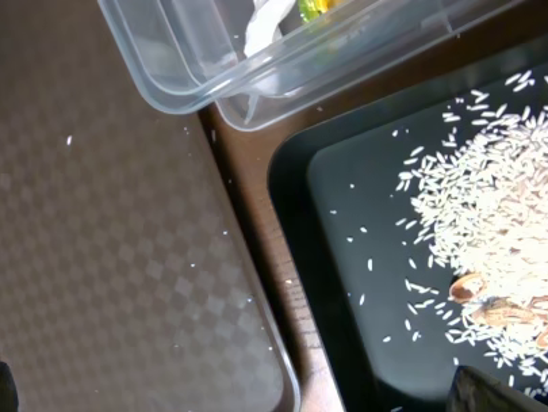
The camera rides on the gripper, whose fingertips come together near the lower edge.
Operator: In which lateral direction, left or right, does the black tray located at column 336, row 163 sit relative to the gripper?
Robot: Right
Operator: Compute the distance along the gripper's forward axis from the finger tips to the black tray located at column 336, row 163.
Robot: 0.159 m
